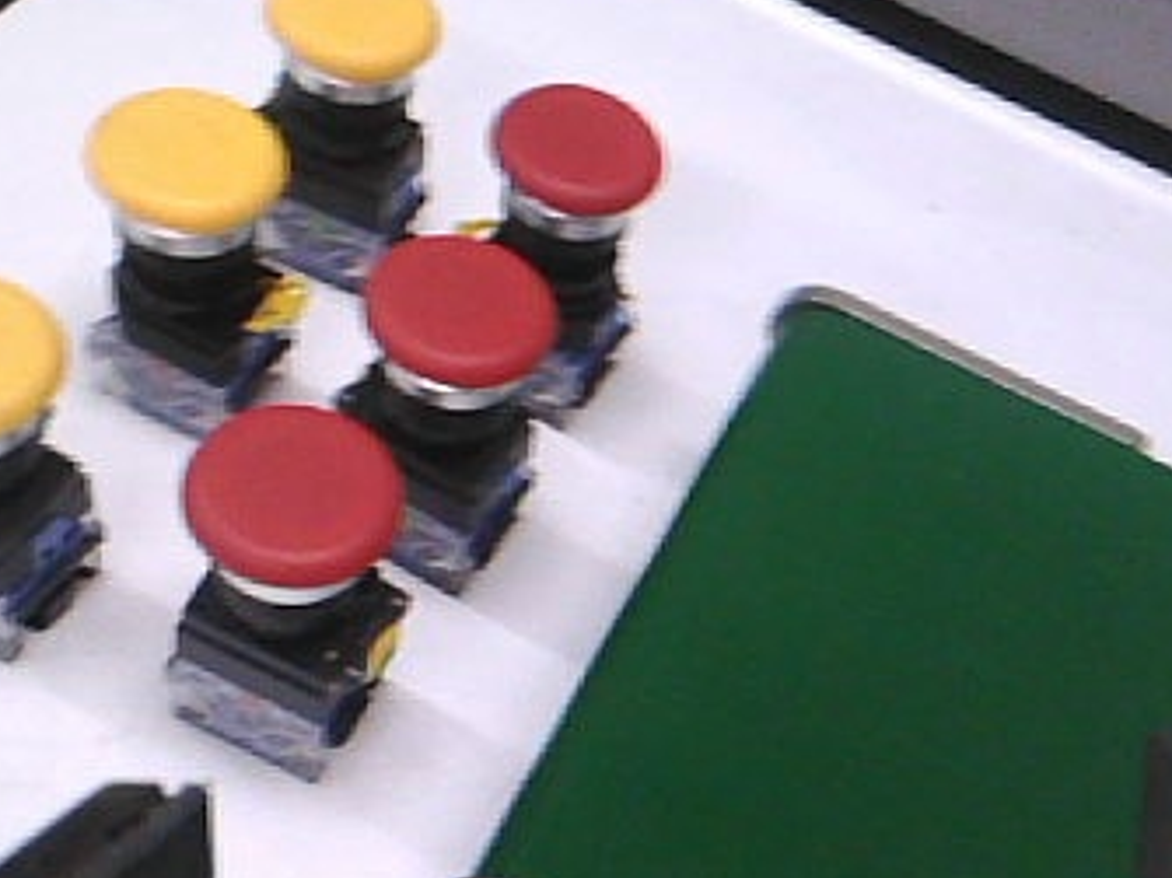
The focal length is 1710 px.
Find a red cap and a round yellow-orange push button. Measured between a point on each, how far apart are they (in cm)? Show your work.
Red cap: at (295, 494), depth: about 29.7 cm
Round yellow-orange push button: at (194, 162), depth: about 34.1 cm
Difference across the image: about 7.2 cm
Depth difference = 34.1 - 29.7 = 4.4 cm
Total distance = sqrt(difference across the image^2 + depth difference^2) = sqrt(7.2^2 + 4.4^2) = 8.4 cm
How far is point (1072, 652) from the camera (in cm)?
32.2
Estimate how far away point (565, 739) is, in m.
0.289
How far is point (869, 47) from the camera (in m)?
0.535
